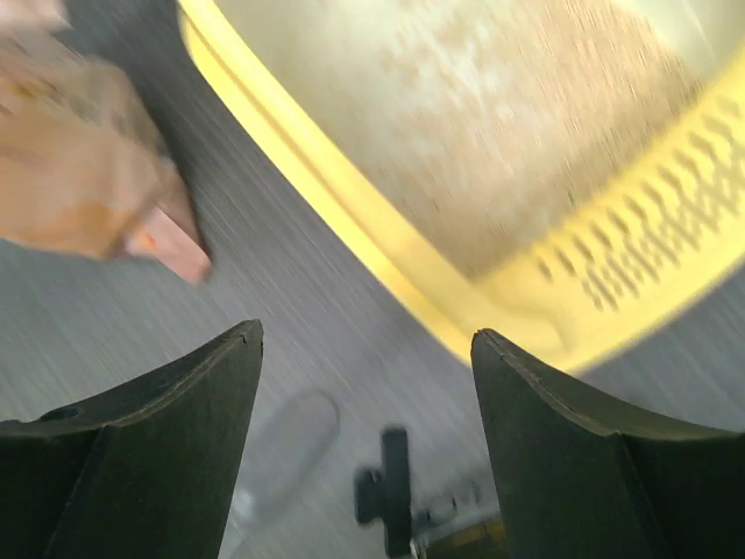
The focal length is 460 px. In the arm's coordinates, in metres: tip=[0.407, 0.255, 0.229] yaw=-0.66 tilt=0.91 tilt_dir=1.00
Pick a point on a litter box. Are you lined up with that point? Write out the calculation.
Litter box: pixel (650, 243)
Where the gripper would land, going straight down: (402, 310)
Offset right in the image ≈ 0.141 m
Offset up in the image ≈ 0.040 m
Image right, in the arm's axes = (cos(yaw), sin(yaw)) = (cos(-0.66), sin(-0.66)) = (0.790, -0.613)
Image up, in the arm's axes = (-sin(yaw), cos(yaw)) = (0.613, 0.790)
Move = offset right × image right + offset up × image up = 0.141 × (0.790, -0.613) + 0.040 × (0.613, 0.790) = (0.136, -0.055) m
Target = tip + move = (0.407, 0.255) + (0.136, -0.055) = (0.543, 0.200) m
Distance to move = √(0.136² + (-0.055)²) = 0.147 m
Lined up (within 0.02 m)? 0.147 ≥ 0.02, so no
